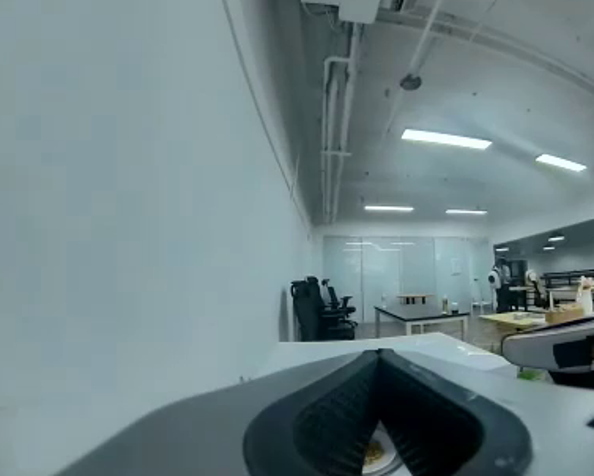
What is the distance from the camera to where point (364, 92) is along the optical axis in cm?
281.0

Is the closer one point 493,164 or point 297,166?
point 297,166

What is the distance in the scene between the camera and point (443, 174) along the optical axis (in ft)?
14.983

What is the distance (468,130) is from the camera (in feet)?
9.567

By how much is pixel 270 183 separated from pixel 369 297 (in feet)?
13.577

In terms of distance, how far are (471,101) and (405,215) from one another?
3010 millimetres

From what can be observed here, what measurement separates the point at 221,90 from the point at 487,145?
2.949 meters

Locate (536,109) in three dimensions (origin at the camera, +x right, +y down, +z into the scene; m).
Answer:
(3.202, -1.915, 1.981)

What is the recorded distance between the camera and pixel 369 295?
5107 mm

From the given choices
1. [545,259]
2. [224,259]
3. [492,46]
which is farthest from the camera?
[545,259]

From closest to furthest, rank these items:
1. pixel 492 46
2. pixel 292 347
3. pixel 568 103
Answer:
pixel 292 347, pixel 492 46, pixel 568 103

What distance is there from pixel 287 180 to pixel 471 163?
3.905 metres

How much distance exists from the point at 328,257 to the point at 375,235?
3.981 ft

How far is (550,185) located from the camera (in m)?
3.126

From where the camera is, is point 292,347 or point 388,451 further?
point 292,347

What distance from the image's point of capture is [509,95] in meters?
1.985

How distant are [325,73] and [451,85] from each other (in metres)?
1.855

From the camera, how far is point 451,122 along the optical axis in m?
2.873

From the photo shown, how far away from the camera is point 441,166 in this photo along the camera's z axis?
4225mm

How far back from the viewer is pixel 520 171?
3461 mm

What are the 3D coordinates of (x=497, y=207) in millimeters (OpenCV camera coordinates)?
(4663, -773, 4292)

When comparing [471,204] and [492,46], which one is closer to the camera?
[492,46]

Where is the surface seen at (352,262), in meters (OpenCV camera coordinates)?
(1.235, 0.564, 5.317)
